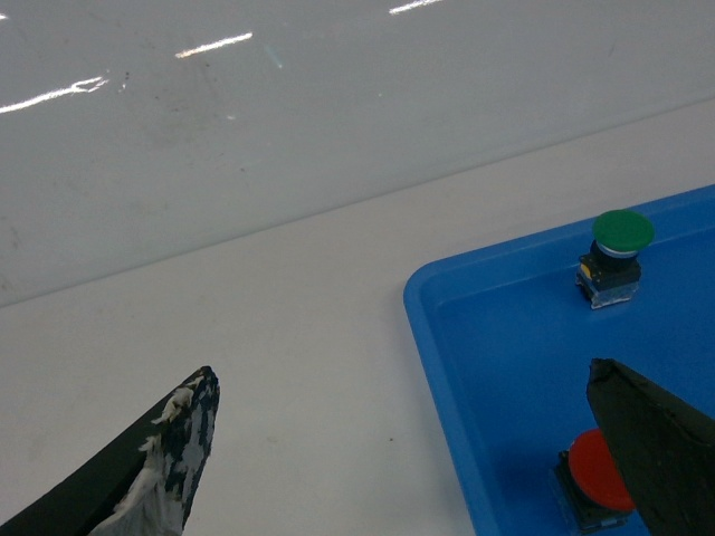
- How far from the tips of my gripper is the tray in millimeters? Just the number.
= 277
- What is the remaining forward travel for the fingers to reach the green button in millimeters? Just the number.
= 208
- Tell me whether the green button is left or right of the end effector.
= right
